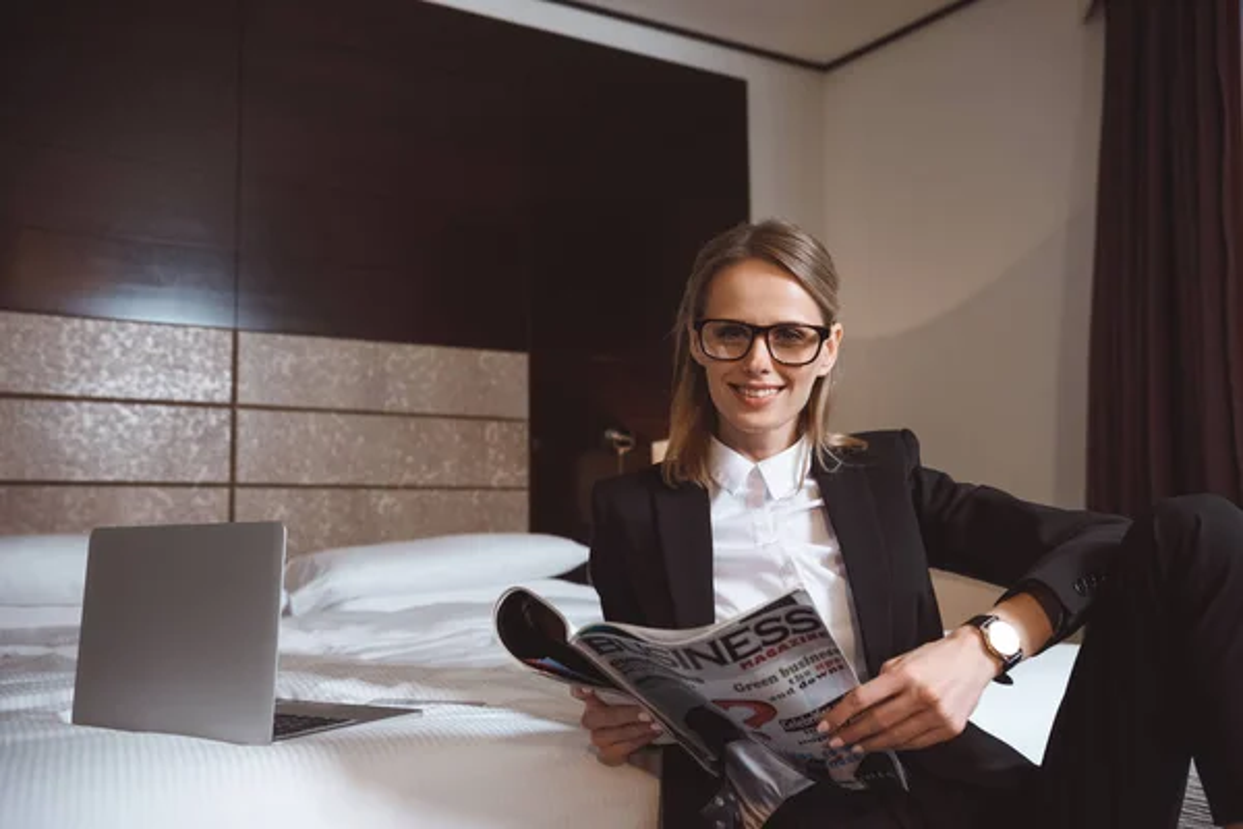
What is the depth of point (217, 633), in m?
1.26
